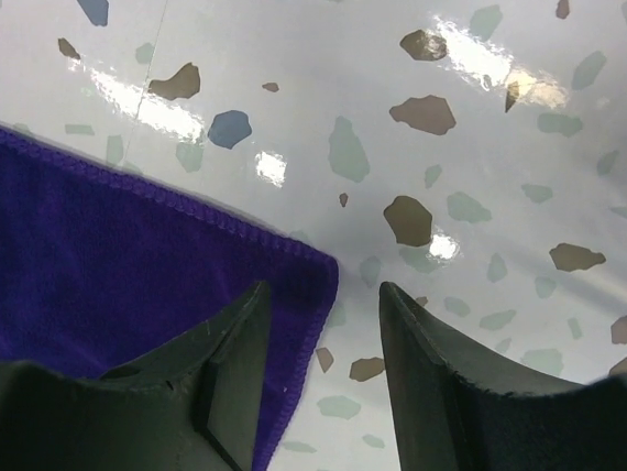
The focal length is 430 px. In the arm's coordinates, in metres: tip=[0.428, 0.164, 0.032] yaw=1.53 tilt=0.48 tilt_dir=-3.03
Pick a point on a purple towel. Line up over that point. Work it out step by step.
Purple towel: pixel (95, 263)
Going straight down, the gripper lands at: (328, 267)
Gap right in the image ≈ -0.094 m
Gap up in the image ≈ 0.000 m
Image right, in the arm's axes = (cos(yaw), sin(yaw)) = (cos(1.53), sin(1.53)) = (0.041, 0.999)
Image up, in the arm's axes = (-sin(yaw), cos(yaw)) = (-0.999, 0.041)
Move = gap right × image right + gap up × image up = -0.094 × (0.041, 0.999) + 0.000 × (-0.999, 0.041) = (-0.004, -0.094) m
Goal = tip + move = (0.428, 0.164) + (-0.004, -0.094) = (0.424, 0.070) m
Length of the move = √((-0.004)² + (-0.094)²) = 0.094 m
Lined up before the move (within 0.02 m)? 0.094 ≥ 0.02, so no
